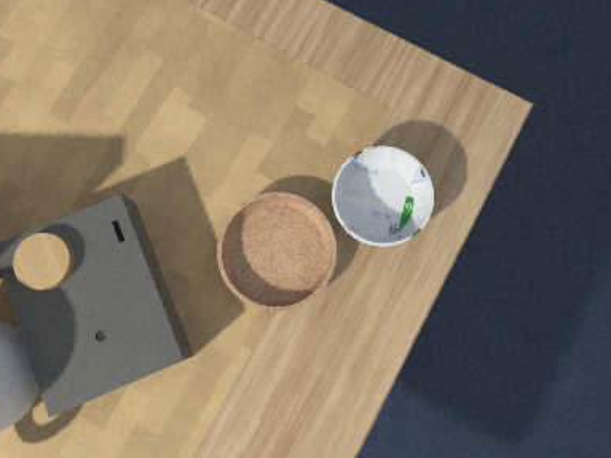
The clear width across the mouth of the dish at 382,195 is 6.9 centimeters.
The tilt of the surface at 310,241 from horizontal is 0°.
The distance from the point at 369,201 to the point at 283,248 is 7.4 centimeters.
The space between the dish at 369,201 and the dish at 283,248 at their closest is 0.7 centimeters.
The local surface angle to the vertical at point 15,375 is 3°.
